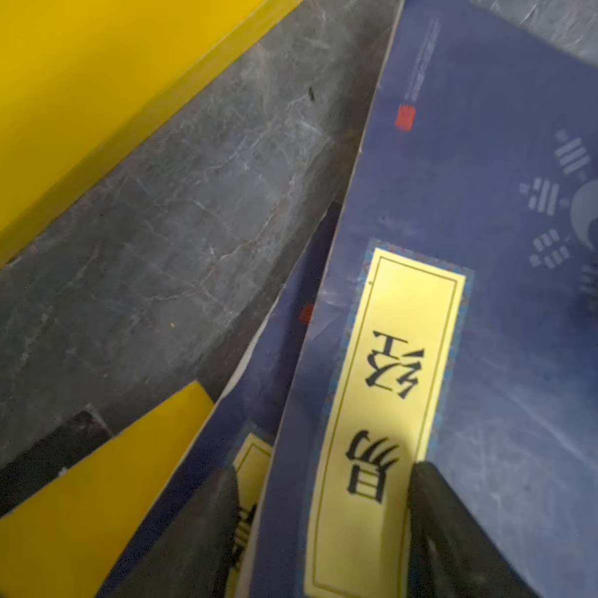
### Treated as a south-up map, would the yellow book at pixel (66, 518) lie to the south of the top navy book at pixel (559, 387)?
no

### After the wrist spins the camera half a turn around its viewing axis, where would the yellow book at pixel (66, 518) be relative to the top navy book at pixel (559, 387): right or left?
right

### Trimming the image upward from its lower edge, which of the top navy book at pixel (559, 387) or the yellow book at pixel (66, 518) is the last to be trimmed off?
the top navy book

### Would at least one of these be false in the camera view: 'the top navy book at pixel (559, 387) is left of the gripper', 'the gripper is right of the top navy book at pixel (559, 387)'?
yes

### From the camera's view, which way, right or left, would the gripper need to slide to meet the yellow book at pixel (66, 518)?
left

